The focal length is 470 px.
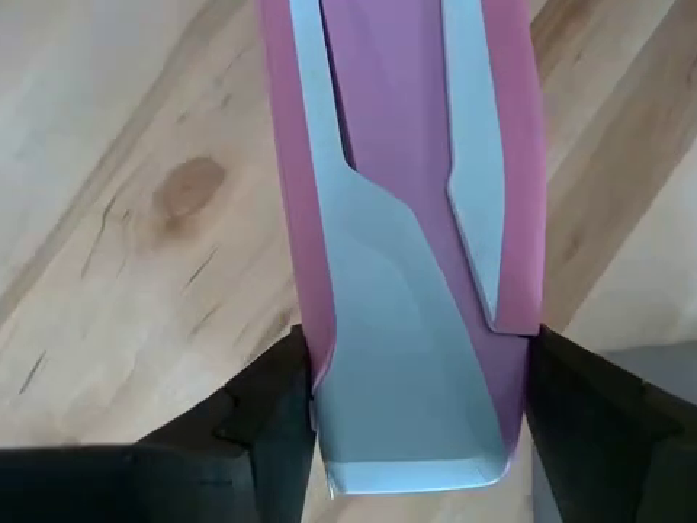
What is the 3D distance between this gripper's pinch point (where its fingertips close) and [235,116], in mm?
115

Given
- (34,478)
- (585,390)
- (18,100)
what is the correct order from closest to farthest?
(34,478)
(585,390)
(18,100)

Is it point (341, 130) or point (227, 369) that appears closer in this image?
point (341, 130)

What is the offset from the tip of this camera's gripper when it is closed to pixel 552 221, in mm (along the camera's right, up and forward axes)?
(68, 35, 83)

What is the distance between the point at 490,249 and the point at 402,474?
4.5cm

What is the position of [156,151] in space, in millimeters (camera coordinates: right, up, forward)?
(-69, 40, 174)

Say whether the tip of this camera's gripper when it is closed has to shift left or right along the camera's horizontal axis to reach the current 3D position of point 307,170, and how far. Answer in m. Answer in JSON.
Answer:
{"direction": "left", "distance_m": 0.026}

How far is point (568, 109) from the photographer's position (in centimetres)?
18.9

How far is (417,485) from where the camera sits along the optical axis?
0.290 ft

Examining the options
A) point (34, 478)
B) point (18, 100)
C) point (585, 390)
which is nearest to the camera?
point (34, 478)

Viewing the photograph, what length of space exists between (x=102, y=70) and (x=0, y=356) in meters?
0.107

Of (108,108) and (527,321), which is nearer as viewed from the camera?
(527,321)

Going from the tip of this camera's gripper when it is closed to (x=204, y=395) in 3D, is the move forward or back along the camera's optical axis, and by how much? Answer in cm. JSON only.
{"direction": "forward", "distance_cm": 7.4}

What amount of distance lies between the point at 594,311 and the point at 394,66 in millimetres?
160

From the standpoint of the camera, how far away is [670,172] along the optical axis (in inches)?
7.69

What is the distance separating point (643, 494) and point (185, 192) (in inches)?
6.40

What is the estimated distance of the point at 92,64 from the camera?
0.170 metres

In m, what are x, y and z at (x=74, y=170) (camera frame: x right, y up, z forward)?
(-0.097, 0.032, 0.173)

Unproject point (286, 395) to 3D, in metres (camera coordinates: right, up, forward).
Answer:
(-0.010, -0.021, 0.076)

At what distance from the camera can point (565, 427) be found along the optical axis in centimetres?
7.9

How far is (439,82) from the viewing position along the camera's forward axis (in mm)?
83

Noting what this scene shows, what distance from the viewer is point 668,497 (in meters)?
0.055

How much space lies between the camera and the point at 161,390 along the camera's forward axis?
180 mm

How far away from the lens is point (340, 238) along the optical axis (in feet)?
0.283

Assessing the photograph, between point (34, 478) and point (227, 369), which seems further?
point (227, 369)

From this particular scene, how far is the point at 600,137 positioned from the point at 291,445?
7.15 inches
